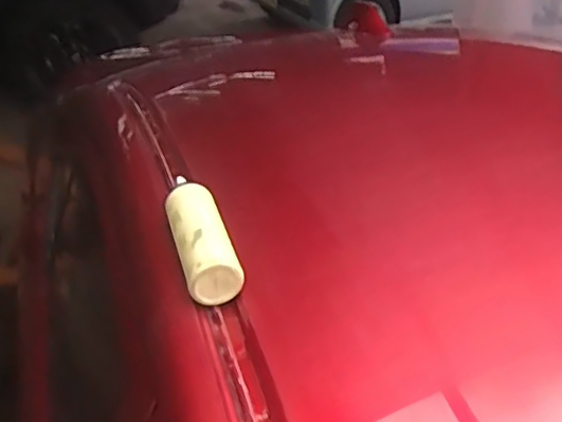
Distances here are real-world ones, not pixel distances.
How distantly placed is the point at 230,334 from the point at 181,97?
93.5 centimetres

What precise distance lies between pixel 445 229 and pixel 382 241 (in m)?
0.069

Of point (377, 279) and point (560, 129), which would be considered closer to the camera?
point (377, 279)

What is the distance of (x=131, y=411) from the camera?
231.0 cm

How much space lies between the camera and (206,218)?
2.154 ft

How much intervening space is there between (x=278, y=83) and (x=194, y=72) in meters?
0.209

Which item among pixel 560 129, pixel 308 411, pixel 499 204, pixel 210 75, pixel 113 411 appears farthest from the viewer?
pixel 113 411

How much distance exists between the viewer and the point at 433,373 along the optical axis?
56.2 centimetres

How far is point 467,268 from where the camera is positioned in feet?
2.024

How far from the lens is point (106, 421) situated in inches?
91.01

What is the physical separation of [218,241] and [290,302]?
9.5 cm

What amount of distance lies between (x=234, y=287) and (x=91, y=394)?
192.8cm

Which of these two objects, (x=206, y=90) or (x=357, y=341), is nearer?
(x=357, y=341)

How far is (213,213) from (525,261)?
32.4 centimetres

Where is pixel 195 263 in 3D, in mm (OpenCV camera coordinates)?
(-81, 50, 601)

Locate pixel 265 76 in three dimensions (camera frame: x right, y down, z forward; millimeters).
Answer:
(-36, -309, 1453)

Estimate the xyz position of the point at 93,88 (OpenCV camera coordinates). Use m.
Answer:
(-0.425, -0.278, 1.454)

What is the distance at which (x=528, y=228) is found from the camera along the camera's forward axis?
0.657 m

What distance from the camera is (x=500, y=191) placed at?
707mm

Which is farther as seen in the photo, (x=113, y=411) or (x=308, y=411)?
(x=113, y=411)

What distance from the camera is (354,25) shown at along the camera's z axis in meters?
1.367

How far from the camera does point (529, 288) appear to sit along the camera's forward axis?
0.593 metres

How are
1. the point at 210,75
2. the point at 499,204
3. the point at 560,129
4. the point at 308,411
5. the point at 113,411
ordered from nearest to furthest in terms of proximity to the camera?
the point at 308,411, the point at 499,204, the point at 560,129, the point at 210,75, the point at 113,411
